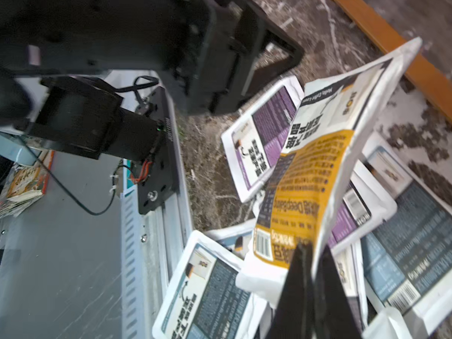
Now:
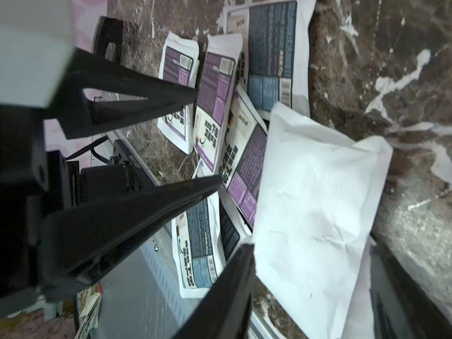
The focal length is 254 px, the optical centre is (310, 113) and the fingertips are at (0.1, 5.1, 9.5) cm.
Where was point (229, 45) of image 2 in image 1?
[370, 190]
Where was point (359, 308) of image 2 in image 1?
out of view
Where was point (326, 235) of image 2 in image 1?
out of view
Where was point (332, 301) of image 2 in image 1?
out of view
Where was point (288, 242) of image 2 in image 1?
out of view
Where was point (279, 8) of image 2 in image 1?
[451, 225]
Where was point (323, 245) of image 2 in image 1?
out of view
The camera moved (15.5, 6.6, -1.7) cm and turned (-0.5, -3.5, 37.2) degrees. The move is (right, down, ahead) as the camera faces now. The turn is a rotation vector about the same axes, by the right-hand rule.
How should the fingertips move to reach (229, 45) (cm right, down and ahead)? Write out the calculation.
In image 1: (370, 190)
Lens distortion: small
Corrected for the turn = (370, 190) rotated by (0.5, 3.5, -37.2) degrees = (420, 132)
Disparity in x = 420 − 229 = 191 px
Pixels from centre = 420 − 310 = 110 px
Depth = (focal length × move right − pixels from centre × move ahead) / disparity = (254 × 15.5 − 110 × (-1.7)) / 191 = (3937 − (-187)) / 191 = 4124 / 191 = 21.6 cm
Right of the camera ≈ -6.8 cm
Down from the camera ≈ -5.4 cm
From the fingertips = (right, down, depth) − fingertips = (-6.8, -5.4, 21.6) − (0.1, 5.1, 9.5) = (-6.9, -10.5, 12.1) cm
Between the fingers? no
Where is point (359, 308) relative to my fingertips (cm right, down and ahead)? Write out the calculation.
In image 1: out of view, so can't triangulate
Depth by eye ≈ 14.8 cm
Right of the camera ≈ 2.9 cm
Down from the camera ≈ 10.6 cm
From the fingertips = (right, down, depth) − fingertips = (2.9, 10.6, 14.8) − (0.1, 5.1, 9.5) = (2.8, 5.5, 5.3) cm
Between the fingers? no
